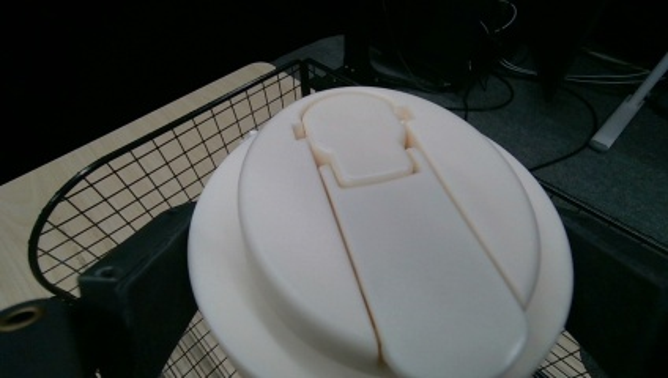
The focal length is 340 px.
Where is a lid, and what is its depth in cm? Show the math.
Location: (388, 216)
Edge pixels: (242, 228), (538, 236)
Apparent size = sqrt((538 - 242)**2 + (236 - 228)**2) = 296 px
Actual size ~ 5.6 cm
Depth = focal length * actual size / apparent size = 340 * 5.6 / 296 = 6.4 cm
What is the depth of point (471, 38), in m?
1.39
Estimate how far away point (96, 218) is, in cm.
35.3
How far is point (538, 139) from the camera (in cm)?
140.4
